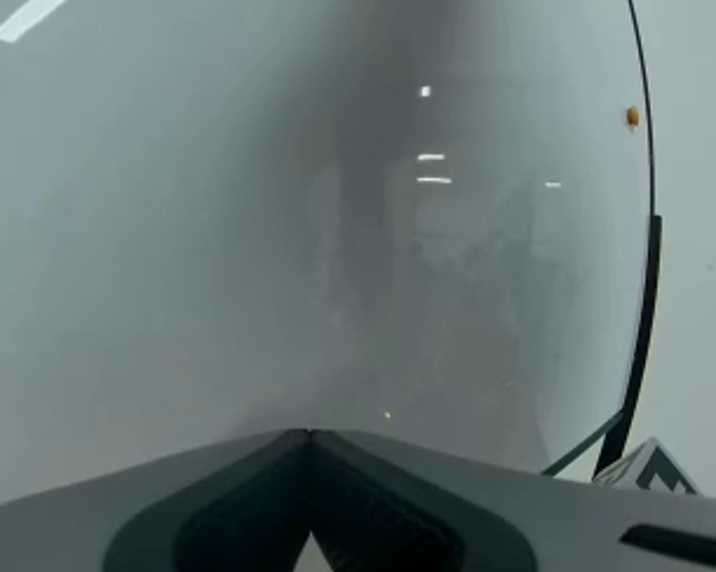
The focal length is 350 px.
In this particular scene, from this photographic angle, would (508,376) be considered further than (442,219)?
Yes

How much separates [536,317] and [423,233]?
159 mm

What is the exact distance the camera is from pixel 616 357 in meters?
0.452

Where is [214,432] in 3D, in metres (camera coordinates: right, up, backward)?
(-0.067, -0.071, -0.156)

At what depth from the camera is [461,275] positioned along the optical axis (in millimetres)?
230

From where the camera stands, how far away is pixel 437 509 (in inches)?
2.66

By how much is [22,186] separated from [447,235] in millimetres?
216

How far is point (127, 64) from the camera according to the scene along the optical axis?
0.343 ft

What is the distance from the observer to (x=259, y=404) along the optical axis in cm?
16.6

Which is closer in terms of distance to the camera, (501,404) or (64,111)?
(64,111)

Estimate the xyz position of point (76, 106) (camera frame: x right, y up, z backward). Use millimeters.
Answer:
(-104, 66, -98)

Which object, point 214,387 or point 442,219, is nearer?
point 214,387

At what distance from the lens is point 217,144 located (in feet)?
0.434

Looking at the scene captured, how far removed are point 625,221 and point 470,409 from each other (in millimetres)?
350

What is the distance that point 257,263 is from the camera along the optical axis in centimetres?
15.2

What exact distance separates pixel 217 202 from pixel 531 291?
0.254m

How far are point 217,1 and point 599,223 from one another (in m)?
0.409

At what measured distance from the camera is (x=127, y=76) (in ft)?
0.347

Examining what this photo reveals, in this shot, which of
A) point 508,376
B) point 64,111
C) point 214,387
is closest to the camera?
point 64,111

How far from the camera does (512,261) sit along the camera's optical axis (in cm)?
26.1

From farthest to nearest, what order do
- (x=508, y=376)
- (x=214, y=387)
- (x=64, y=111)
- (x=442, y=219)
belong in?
(x=508, y=376)
(x=442, y=219)
(x=214, y=387)
(x=64, y=111)

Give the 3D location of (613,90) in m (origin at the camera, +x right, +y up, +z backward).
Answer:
(0.331, 0.240, -0.365)

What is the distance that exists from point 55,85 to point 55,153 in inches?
1.05
